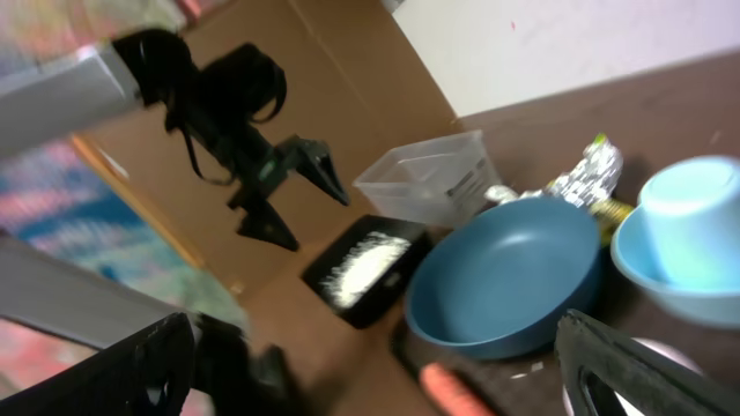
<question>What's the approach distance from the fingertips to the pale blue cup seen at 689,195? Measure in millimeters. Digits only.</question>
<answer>143</answer>
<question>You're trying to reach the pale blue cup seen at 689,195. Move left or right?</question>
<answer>right</answer>
